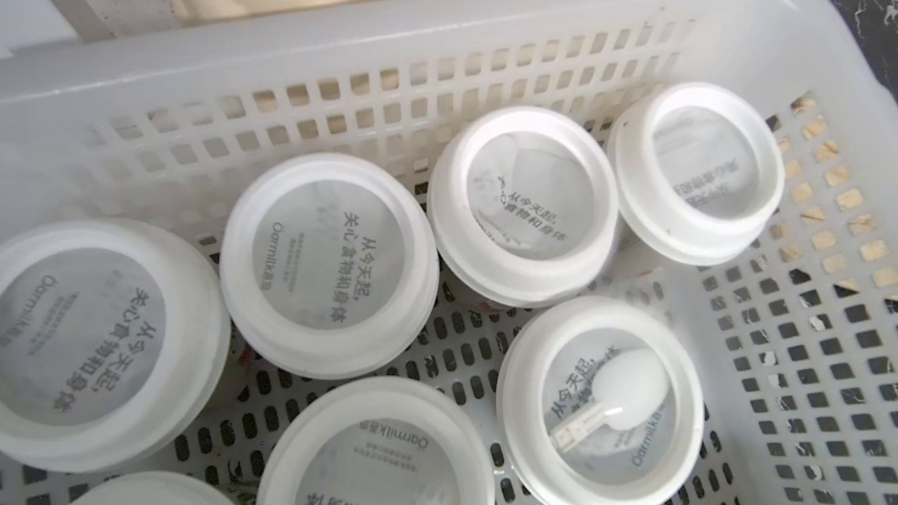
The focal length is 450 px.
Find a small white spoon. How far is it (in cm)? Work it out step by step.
Location: (630, 383)
Edge pixels: (550, 435), (664, 369)
Size in the image = √((664 − 550)² + (435 − 369)²) = 132 px
True size ≈ 4.7 cm
Depth = focal length × true size ÷ size in the image = 450 × 4.7 ÷ 132 = 16.0 cm
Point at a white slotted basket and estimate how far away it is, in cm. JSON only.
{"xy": [884, 480], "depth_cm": 18.8}
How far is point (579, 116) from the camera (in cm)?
19.4
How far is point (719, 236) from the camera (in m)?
0.169
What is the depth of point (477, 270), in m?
0.152
